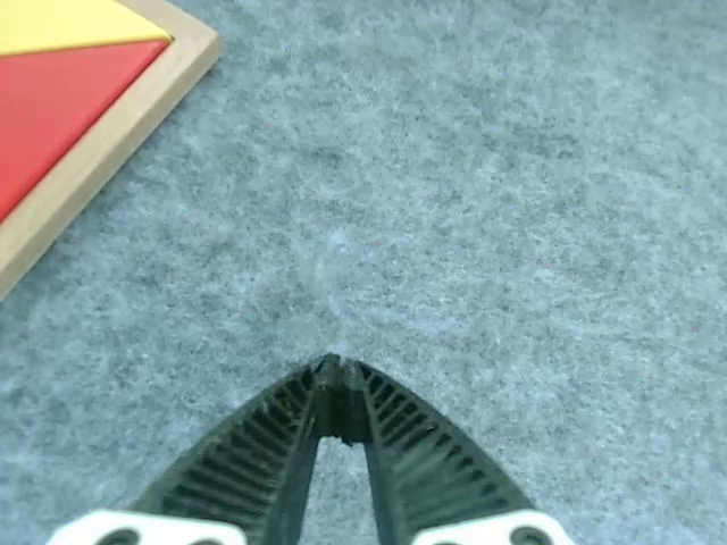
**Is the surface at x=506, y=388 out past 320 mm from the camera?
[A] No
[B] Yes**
[A] No

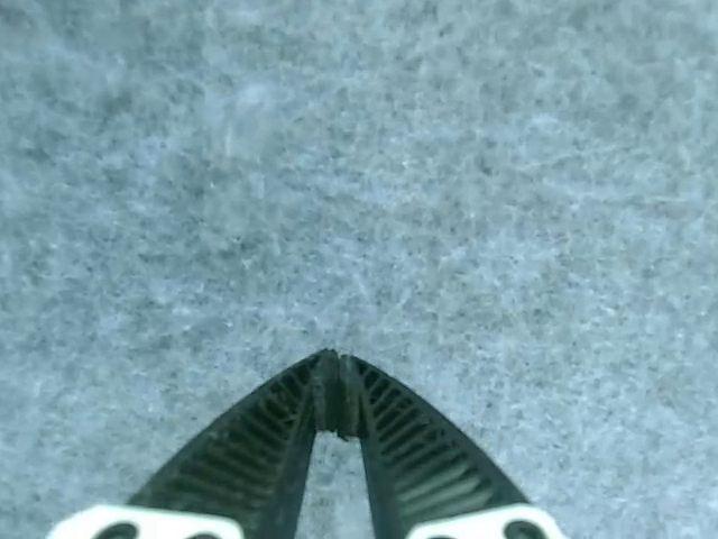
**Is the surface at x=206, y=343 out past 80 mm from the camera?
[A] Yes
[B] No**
[A] Yes

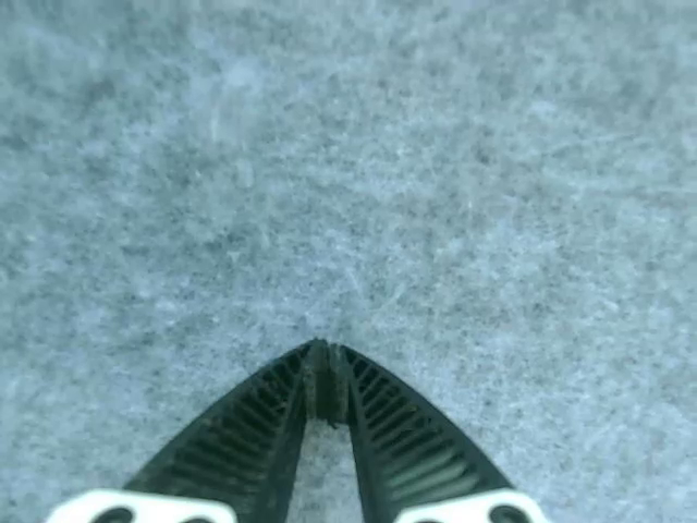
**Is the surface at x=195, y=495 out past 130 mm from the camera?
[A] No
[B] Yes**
[A] No

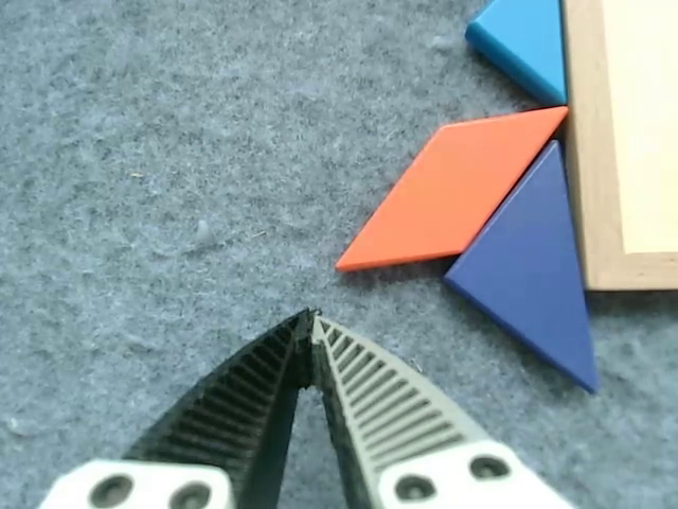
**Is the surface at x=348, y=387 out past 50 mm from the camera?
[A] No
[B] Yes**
[B] Yes

